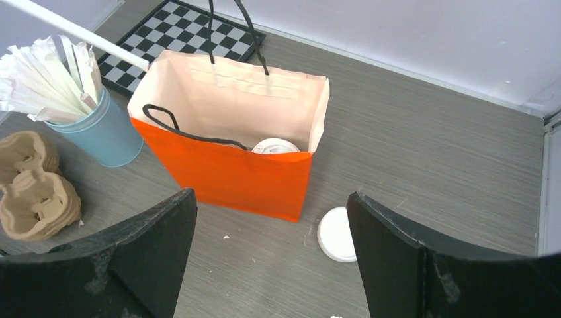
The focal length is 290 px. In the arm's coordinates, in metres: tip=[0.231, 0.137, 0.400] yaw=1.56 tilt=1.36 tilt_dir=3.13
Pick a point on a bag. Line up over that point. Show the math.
Bag: pixel (209, 106)
Where the gripper would land: (279, 279)
Gap right in the picture ≈ -0.105 m
Gap up in the picture ≈ 0.233 m
Picture right, in the arm's axes = (cos(yaw), sin(yaw)) = (cos(1.56), sin(1.56)) = (0.011, 1.000)
Picture up, in the arm's axes = (-sin(yaw), cos(yaw)) = (-1.000, 0.011)
Move = gap right · picture right + gap up · picture up = -0.105 · (0.011, 1.000) + 0.233 · (-1.000, 0.011) = (-0.234, -0.102) m
New position = tip + move = (0.231, 0.137) + (-0.234, -0.102) = (-0.003, 0.035) m
Length of the move = √((-0.234)² + (-0.102)²) = 0.255 m
Already lined up (within 0.02 m)? 0.255 ≥ 0.02, so no
